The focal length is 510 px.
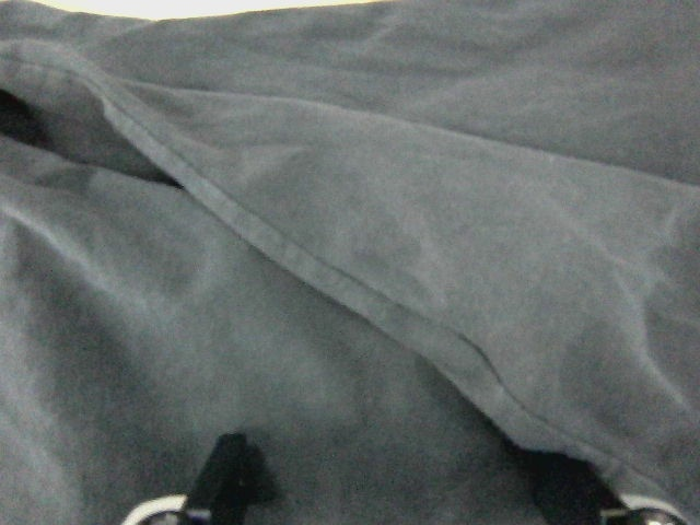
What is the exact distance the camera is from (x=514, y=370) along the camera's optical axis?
0.130 metres

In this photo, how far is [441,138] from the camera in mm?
183

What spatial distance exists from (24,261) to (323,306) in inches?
3.59

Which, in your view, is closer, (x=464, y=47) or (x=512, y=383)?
(x=512, y=383)

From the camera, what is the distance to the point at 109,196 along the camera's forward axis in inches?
7.00

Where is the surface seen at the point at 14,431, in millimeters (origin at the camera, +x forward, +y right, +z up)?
(133, -89, -45)

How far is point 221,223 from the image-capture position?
0.550 ft

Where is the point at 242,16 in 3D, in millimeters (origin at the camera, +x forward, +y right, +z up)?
(230, -50, 111)

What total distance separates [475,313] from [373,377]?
33 millimetres

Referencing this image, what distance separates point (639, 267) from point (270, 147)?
0.123 m

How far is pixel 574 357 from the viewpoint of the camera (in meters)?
0.132

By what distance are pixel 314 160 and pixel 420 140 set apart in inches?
1.54

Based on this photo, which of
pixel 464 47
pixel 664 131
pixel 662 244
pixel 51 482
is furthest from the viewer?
pixel 464 47

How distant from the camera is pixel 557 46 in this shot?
0.205 metres

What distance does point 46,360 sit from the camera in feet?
0.456

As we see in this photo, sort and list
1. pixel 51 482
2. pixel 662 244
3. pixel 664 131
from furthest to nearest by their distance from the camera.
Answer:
1. pixel 664 131
2. pixel 662 244
3. pixel 51 482

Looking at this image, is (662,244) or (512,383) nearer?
(512,383)

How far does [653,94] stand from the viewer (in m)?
0.186

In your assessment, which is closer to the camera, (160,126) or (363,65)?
(160,126)

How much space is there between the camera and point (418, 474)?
133mm

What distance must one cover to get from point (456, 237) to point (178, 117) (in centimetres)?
11.3

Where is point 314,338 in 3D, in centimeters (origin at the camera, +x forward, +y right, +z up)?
(14.5, -1.1, -2.2)

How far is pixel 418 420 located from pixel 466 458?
16mm
